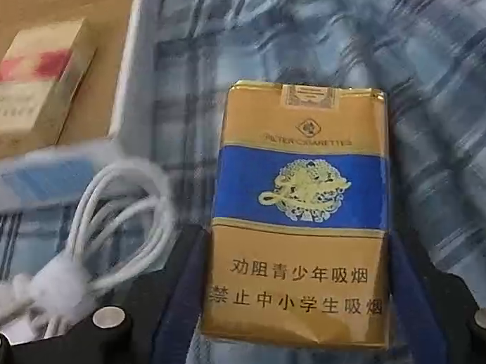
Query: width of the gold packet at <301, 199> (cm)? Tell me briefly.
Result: In reality, the gold packet at <301, 199> is 5.0cm wide.
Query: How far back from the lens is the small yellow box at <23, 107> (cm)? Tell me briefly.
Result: The estimated depth of the small yellow box at <23, 107> from the camera is 19.4cm.
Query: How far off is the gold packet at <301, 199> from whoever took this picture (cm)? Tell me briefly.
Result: The estimated depth of the gold packet at <301, 199> from the camera is 12.3cm.
